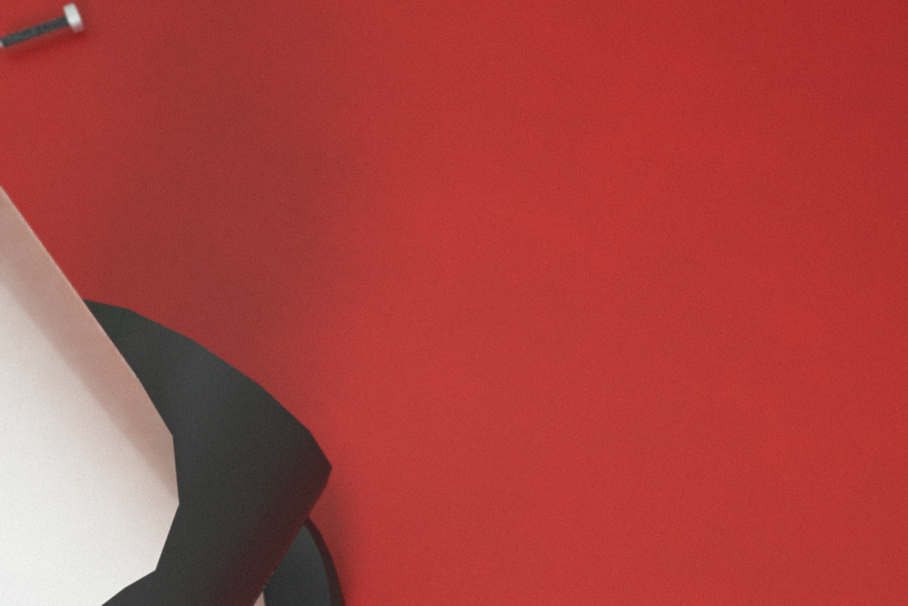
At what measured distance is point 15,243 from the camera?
23.9 centimetres

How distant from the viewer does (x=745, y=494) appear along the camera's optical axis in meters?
0.50

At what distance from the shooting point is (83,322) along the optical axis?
0.885 ft

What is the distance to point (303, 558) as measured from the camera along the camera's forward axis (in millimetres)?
450

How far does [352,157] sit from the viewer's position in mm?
596

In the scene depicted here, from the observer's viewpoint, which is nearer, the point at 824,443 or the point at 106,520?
the point at 106,520

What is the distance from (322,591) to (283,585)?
0.63 inches

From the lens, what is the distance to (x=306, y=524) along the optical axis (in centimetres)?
45.8

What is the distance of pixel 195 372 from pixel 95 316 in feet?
0.13

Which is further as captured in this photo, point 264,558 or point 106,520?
point 264,558

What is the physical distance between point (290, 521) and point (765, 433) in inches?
9.95

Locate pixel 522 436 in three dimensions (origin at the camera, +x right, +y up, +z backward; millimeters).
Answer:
(32, -61, -515)

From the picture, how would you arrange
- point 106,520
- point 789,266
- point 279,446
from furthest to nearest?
point 789,266 → point 279,446 → point 106,520

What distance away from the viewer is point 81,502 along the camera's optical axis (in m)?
0.27

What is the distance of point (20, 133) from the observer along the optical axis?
605 millimetres

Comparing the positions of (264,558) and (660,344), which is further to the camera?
(660,344)

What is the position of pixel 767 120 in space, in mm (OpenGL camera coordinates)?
(170, 99, -608)

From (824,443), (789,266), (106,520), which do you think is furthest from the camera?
(789,266)

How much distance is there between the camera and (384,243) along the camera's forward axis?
56.8 cm

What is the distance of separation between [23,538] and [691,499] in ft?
1.03

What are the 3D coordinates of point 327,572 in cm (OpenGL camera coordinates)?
(-5.1, -10.8, -44.8)

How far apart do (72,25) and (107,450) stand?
0.42 meters

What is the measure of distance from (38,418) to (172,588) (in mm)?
89
